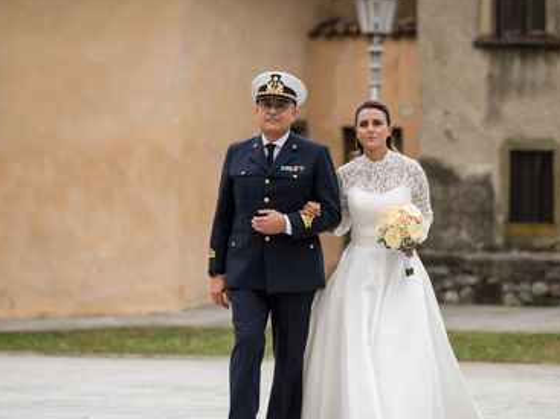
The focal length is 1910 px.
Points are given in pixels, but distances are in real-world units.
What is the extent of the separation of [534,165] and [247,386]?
14711mm

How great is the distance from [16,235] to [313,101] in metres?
5.13

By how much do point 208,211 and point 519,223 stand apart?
13.7ft

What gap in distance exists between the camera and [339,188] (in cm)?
1070

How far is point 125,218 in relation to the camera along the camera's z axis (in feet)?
81.5

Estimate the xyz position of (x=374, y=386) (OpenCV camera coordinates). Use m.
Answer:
(0.50, 0.94, 10.16)

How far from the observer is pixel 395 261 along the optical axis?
10.5m

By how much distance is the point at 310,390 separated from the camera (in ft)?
34.3

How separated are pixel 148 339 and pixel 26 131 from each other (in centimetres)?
559

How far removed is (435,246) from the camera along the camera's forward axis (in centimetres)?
2482

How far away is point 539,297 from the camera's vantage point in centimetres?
2405

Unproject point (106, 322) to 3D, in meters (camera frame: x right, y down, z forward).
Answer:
(-2.19, 1.42, 24.03)

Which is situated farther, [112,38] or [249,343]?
[112,38]

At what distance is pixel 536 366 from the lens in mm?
17163

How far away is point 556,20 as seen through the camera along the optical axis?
24.1m

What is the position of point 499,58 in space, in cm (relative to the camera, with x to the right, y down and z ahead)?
(282, -194, 2447)

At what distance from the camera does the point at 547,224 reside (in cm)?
2423

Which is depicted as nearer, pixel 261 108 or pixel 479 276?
pixel 261 108

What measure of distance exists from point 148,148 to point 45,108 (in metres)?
1.55

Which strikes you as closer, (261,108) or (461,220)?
(261,108)

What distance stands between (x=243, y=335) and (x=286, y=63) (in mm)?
17213
